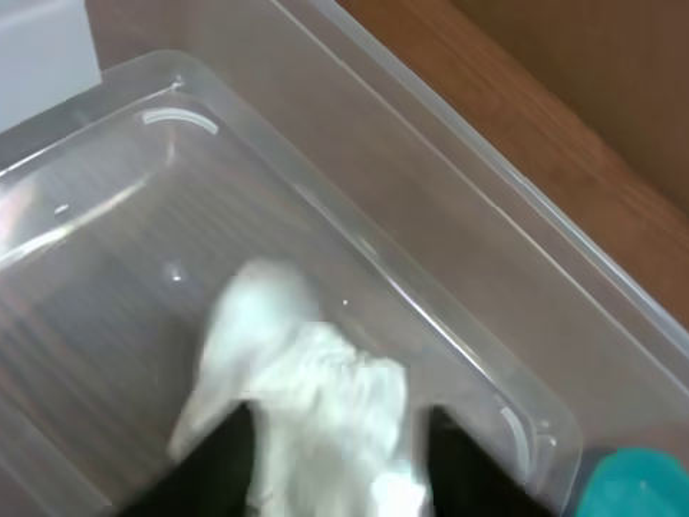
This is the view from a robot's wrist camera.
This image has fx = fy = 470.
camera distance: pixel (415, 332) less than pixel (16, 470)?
no

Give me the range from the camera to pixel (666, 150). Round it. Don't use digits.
thirty-five centimetres

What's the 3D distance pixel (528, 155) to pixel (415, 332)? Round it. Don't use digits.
seventeen centimetres

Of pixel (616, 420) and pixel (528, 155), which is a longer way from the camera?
pixel (528, 155)

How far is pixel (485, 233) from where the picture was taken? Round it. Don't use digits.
twenty centimetres

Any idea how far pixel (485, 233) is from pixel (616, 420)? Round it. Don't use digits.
eleven centimetres

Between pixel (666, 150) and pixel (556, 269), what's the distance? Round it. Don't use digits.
twenty-four centimetres

